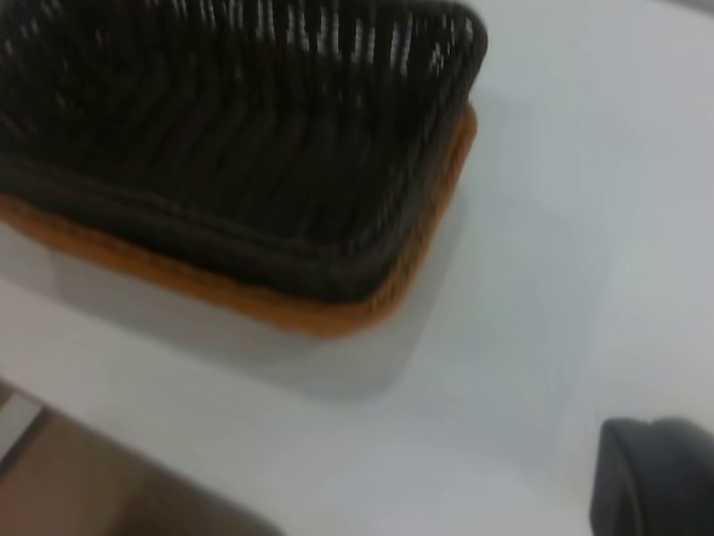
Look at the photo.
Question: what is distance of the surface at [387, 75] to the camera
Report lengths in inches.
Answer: About 19.3 in.

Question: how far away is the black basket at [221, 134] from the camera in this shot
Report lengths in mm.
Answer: About 527 mm.

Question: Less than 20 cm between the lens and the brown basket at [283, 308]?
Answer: Nope.

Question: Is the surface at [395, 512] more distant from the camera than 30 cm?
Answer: Yep.

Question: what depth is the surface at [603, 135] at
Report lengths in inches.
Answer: About 21.4 in.

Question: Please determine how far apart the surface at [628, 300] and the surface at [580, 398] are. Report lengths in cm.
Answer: About 7.9 cm.

